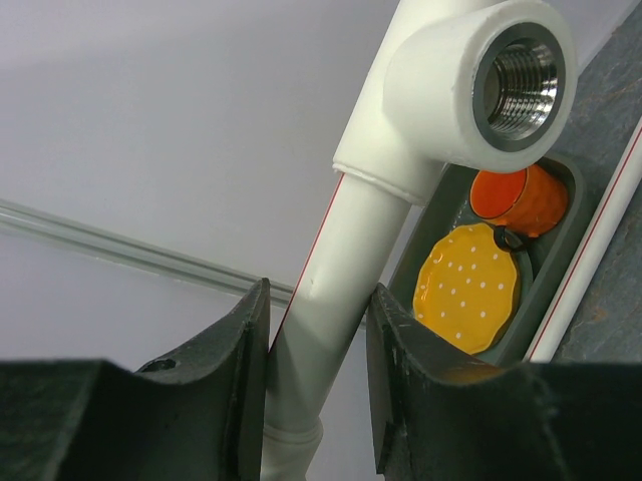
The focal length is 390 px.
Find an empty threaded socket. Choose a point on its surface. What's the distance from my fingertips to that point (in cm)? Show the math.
Where the fingertips would meet: at (322, 291), depth ≈ 14.9 cm
Empty threaded socket: at (522, 78), depth ≈ 9.9 cm
Forward = object depth − fingertip depth = 9.9 − 14.9 = -5.0 cm
Right of the fingertips ≈ 5.1 cm
Down from the fingertips ≈ -6.0 cm
Distance = √(forward² + right² + down²) = √((-5.0)² + 5.1² + (-6.0)²) = 9.3 cm
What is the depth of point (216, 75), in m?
0.495
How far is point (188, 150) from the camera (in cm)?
54.2
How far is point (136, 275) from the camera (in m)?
0.592
